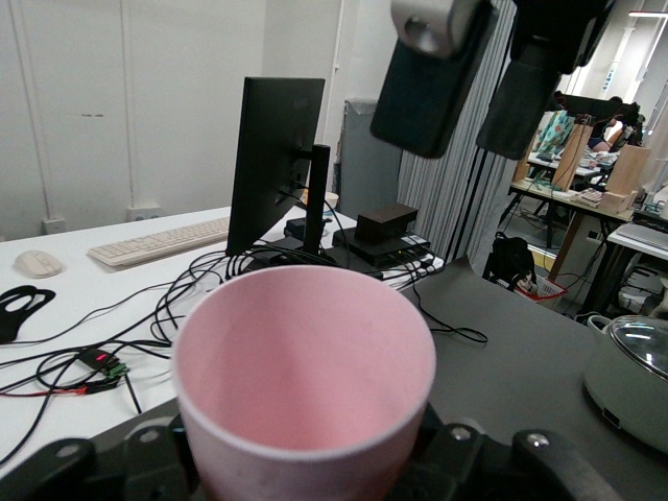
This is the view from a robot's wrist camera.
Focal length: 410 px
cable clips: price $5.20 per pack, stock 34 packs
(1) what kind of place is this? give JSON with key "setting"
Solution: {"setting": "office or lab workspace with desks"}
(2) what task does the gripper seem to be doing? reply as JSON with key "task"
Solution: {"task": "holding or picking up a pink cup"}
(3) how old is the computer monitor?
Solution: Can't tell the monitor's age from a photo.
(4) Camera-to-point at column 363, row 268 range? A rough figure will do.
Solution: Seen from the camera, the point at column 363, row 268 lies at a depth of 1.1m.
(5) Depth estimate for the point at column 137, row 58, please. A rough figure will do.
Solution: The point at column 137, row 58 is at a depth of 2.0m.
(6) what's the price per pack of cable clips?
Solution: The cable clips are $5.20 per pack.
